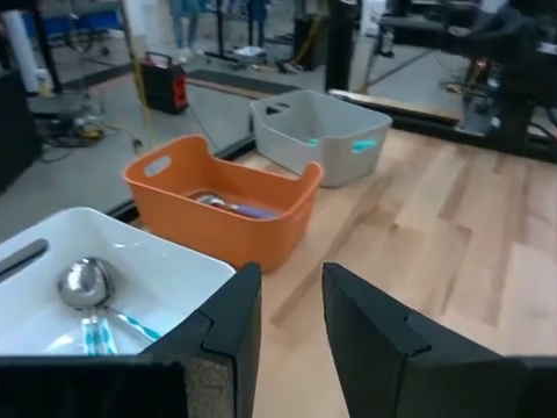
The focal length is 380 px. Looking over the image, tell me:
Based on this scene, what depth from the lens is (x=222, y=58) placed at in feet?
15.329

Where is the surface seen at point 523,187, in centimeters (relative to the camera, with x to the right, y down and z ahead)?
(36.3, -3.2, 57.3)

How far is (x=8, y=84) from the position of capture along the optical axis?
2.105m

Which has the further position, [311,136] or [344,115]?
[311,136]

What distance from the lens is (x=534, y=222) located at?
49.6 cm

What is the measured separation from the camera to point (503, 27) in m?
0.493

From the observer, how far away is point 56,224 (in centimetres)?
33.0

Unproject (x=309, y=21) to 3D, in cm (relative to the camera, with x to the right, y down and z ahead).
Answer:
(35.7, -221.1, 446.2)

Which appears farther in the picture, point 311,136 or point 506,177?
point 311,136

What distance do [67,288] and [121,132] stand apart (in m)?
2.802

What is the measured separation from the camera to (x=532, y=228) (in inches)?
19.12

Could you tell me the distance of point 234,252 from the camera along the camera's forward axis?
379 millimetres

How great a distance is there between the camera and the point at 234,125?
3.061m

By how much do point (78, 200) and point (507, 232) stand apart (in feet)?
6.942

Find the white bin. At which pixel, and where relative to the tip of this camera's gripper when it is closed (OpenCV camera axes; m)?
[13, 260], offset (-0.228, 0.023, 0.193)

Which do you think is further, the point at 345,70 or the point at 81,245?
the point at 345,70

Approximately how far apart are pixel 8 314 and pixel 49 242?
0.220 feet

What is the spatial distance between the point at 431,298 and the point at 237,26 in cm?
512.4
